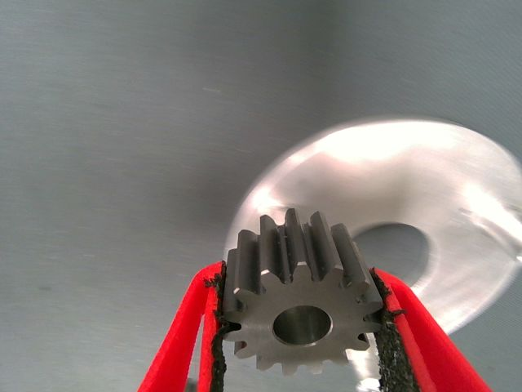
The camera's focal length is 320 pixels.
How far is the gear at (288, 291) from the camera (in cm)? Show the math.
Physical span ≈ 4.0 cm
Edges: (225, 285), (380, 300)
Span in the image = √((380 - 225)² + (300 - 285)²) = 156 px
Distance = focal length × physical span / span in the image = 320 × 4.0 / 156 = 8.2 cm
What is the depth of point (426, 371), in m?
0.066
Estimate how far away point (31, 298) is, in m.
0.151
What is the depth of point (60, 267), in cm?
14.3
